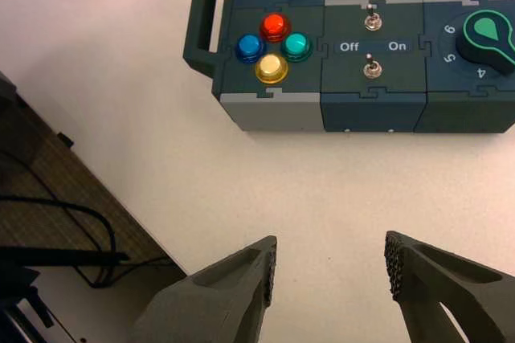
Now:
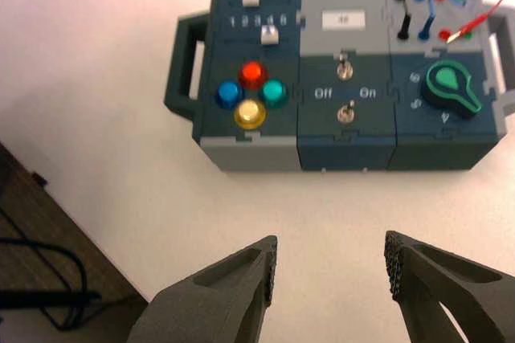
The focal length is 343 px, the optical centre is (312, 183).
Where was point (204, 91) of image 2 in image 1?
[224, 45]
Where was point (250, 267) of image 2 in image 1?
on the gripper
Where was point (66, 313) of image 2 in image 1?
[97, 272]
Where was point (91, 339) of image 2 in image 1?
[121, 296]
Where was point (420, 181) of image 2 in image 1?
[450, 144]
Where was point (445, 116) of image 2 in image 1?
[481, 71]
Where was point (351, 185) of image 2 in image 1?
[376, 146]
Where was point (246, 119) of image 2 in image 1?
[267, 74]
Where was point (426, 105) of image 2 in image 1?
[460, 60]
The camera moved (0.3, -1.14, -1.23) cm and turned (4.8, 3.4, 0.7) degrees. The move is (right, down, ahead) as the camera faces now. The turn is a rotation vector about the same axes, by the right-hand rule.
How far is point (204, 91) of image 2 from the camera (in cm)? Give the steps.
Same point in image 1: (224, 45)
Lens distortion: small
With the camera's turn undone = (224, 45) rotated by (-4.8, -3.4, -0.7) degrees = (203, 77)
Disparity in y = 77 - 91 = -14 px
Pixels from centre = 77 - 183 = -106 px
Depth = (focal length * move down - pixels from centre * move ahead) / disparity = (343 * (-1.14) - (-106) * (-1.23)) / (-14) = (-391.02 - 130.38) / (-14) = -521.4 / (-14) = 37.2 cm
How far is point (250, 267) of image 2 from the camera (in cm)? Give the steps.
Same point in image 1: it moves with the camera, so can't triangulate
Depth ~ 10.1 cm
